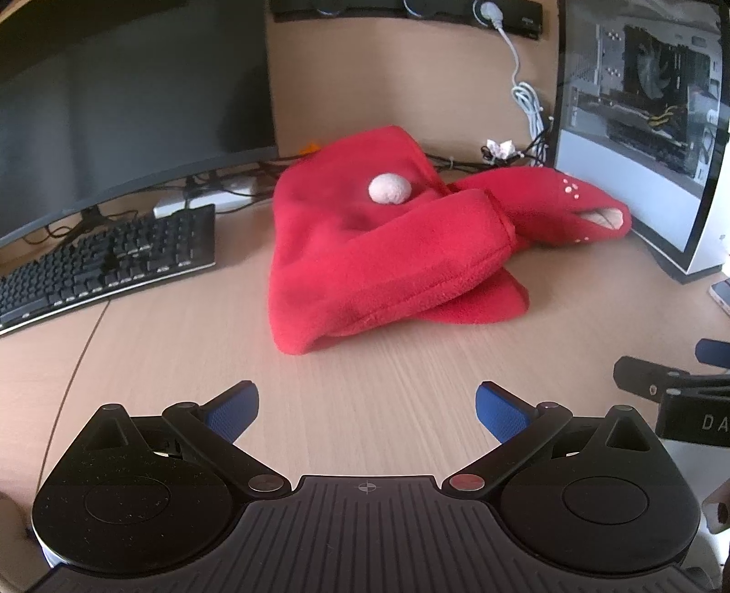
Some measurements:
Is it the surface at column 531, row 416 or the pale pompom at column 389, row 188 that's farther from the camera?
the pale pompom at column 389, row 188
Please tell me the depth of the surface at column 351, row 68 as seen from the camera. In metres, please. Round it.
roughly 0.49 metres
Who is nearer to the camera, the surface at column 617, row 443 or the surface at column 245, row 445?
the surface at column 617, row 443
